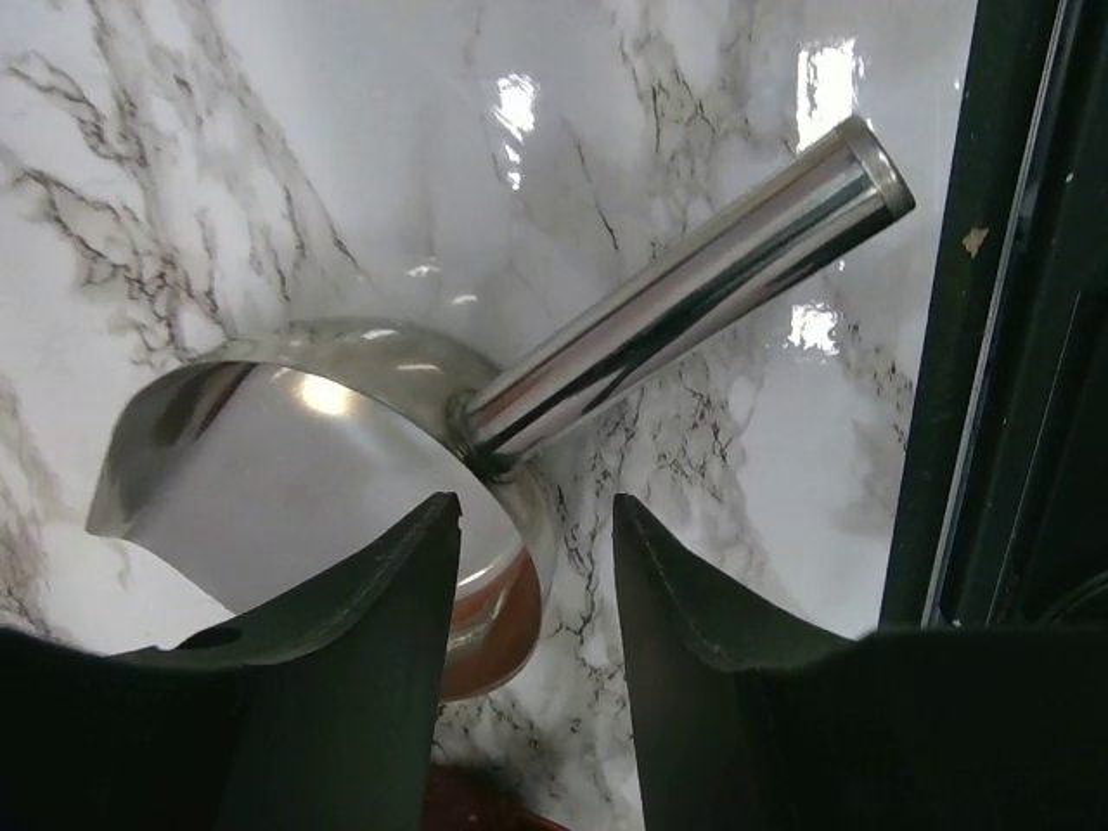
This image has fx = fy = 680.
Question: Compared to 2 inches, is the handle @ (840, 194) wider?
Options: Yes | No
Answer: No

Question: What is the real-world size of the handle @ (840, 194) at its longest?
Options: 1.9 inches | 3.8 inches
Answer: 3.8 inches

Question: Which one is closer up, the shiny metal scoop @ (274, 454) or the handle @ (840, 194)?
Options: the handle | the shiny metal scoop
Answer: the handle

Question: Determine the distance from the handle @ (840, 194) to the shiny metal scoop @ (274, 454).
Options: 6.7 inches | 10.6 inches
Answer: 6.7 inches

